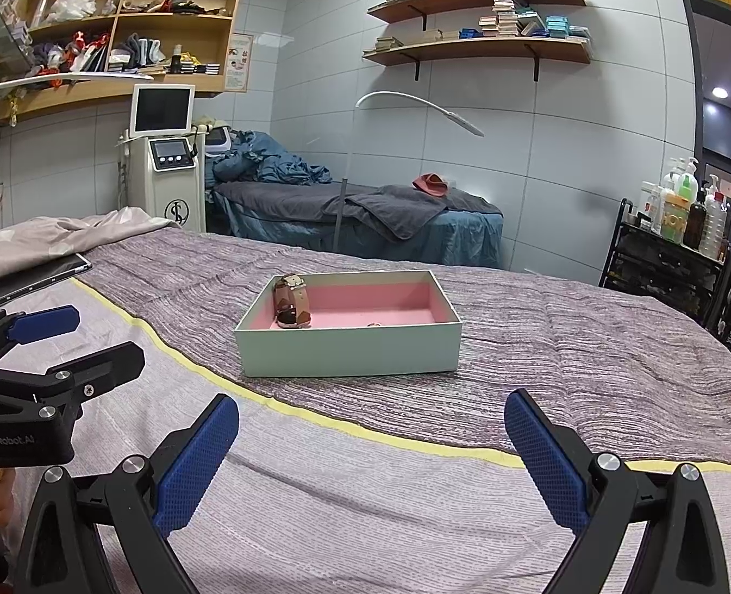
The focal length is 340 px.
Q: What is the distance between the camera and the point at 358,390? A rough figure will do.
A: about 11 in
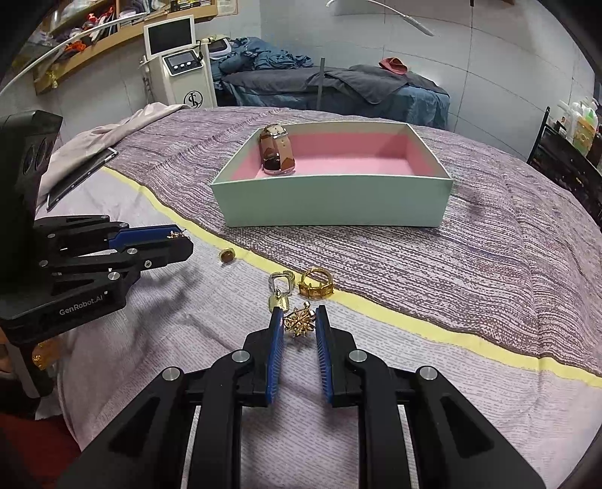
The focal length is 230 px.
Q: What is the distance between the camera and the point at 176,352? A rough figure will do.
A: about 5 in
